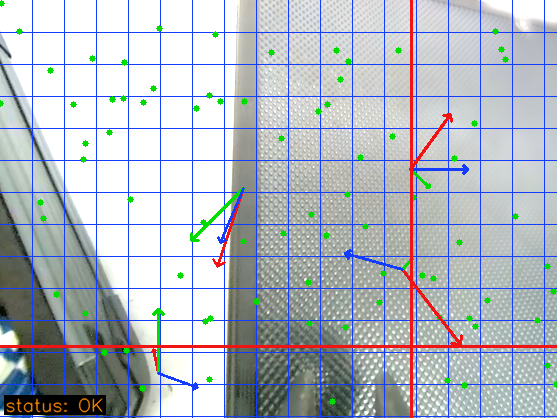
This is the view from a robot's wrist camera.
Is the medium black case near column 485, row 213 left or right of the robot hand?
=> Right.
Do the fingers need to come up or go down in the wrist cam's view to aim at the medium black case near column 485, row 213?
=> Up.
